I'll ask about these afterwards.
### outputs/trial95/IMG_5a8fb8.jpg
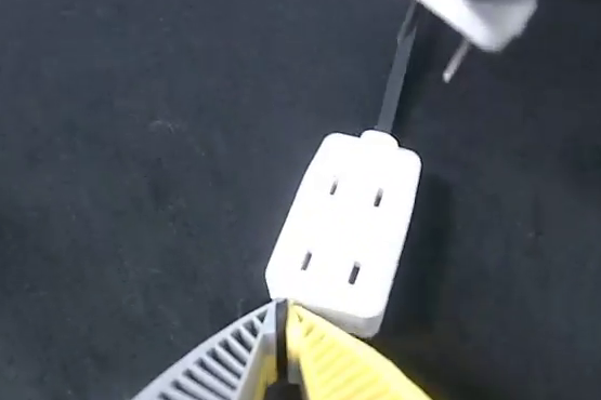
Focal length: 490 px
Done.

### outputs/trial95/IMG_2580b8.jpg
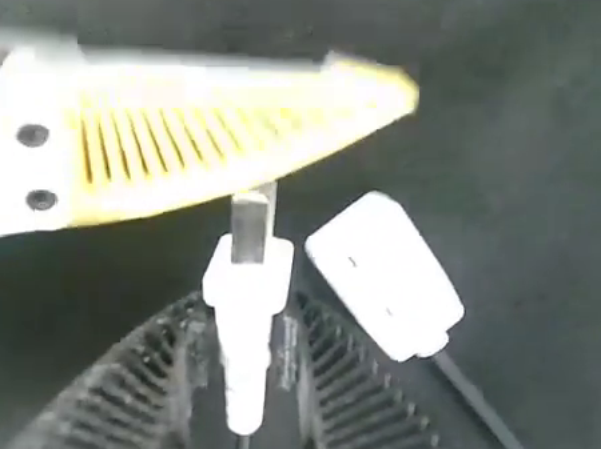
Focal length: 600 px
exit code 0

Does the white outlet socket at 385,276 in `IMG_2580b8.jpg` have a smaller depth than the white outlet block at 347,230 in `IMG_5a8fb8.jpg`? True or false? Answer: False.
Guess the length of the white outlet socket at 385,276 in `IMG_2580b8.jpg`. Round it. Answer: Approx. 5 centimeters.
